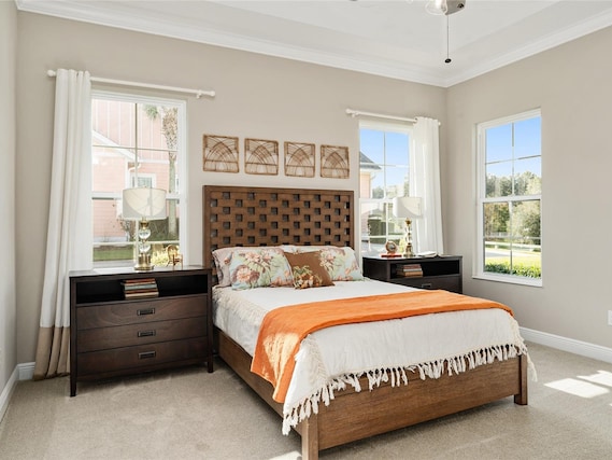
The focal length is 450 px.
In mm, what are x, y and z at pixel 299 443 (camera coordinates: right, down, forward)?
(-33, 1114, 2371)

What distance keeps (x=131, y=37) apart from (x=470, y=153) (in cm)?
356

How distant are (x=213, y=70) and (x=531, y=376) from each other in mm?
3501

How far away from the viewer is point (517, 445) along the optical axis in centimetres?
227

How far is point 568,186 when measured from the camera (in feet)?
12.9

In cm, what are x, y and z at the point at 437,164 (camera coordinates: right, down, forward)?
(147, -74, 504)

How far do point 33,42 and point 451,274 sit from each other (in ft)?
14.0

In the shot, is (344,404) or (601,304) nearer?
(344,404)

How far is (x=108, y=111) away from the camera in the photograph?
3817 mm

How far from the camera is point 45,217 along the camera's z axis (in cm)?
353

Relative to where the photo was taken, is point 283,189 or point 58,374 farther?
point 283,189

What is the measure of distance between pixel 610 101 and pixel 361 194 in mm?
2358

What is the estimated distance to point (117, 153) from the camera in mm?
3862

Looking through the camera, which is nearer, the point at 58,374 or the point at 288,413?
the point at 288,413

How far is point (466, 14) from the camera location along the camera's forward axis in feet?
12.3

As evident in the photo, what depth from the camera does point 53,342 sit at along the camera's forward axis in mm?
3435

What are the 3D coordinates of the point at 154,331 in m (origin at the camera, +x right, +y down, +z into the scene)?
(-1.11, 0.74, 3.35)

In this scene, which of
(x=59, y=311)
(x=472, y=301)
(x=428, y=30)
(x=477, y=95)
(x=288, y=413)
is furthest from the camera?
(x=477, y=95)

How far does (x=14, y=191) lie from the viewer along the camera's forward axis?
3.39 meters

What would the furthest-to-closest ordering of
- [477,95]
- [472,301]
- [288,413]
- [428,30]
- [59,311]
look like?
[477,95] > [428,30] > [59,311] > [472,301] > [288,413]

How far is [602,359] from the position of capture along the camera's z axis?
12.0 feet

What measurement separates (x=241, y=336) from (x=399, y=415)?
1122 millimetres

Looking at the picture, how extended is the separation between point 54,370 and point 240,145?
2345mm
